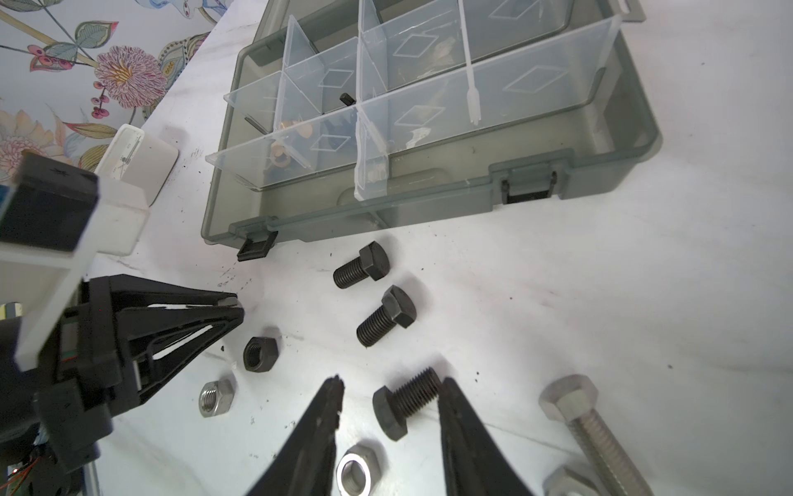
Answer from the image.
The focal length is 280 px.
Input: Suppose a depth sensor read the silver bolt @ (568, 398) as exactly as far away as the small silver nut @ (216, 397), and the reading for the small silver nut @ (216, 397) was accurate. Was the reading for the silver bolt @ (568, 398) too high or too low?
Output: too high
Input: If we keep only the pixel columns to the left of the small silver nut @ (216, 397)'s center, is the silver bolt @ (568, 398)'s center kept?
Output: no
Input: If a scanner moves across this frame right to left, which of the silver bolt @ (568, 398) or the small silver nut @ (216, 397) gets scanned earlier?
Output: the silver bolt
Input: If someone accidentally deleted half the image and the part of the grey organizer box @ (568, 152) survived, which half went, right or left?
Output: left
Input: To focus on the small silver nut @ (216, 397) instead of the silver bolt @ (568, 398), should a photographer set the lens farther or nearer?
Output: farther
